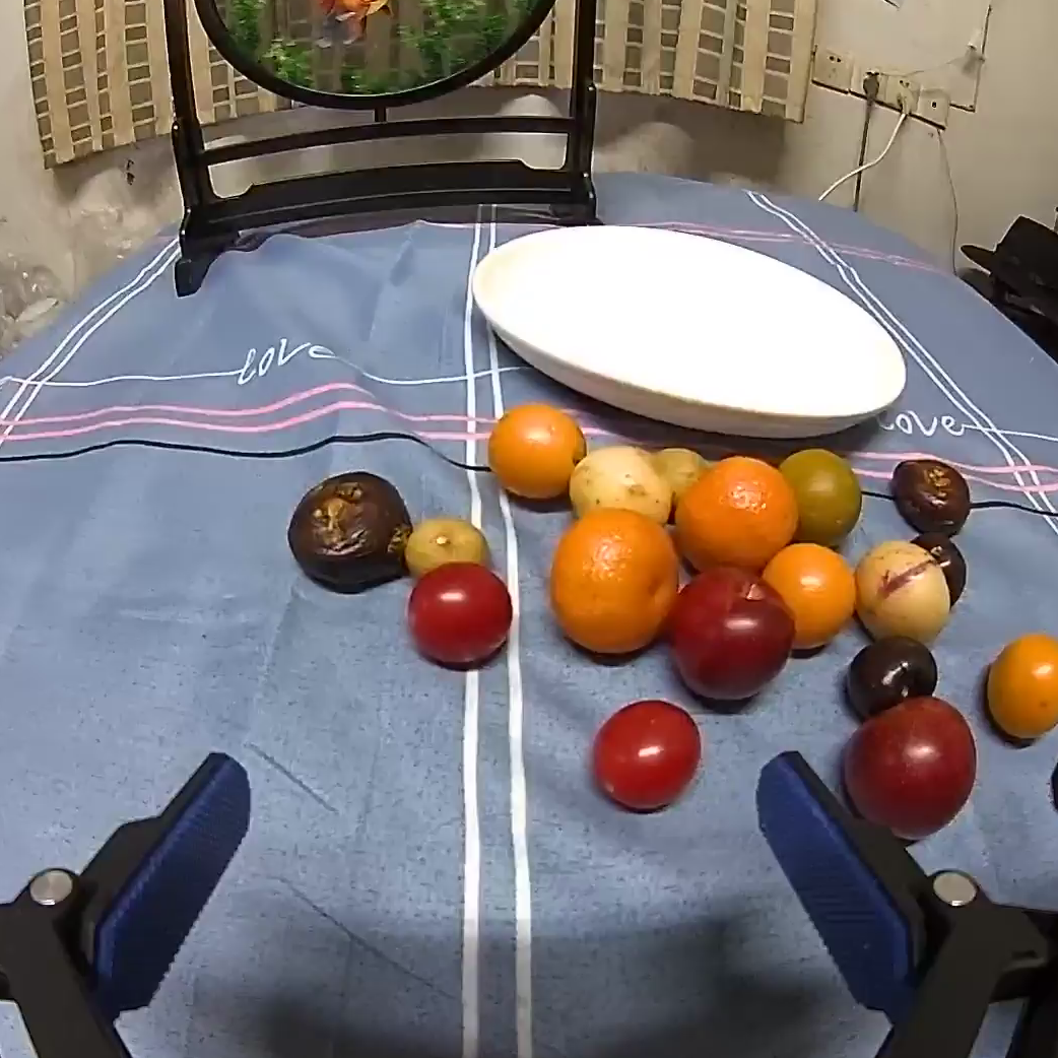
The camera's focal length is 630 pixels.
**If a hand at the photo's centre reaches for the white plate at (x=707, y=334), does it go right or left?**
right

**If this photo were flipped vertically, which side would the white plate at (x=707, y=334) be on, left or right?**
right

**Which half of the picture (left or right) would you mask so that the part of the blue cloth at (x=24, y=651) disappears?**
left

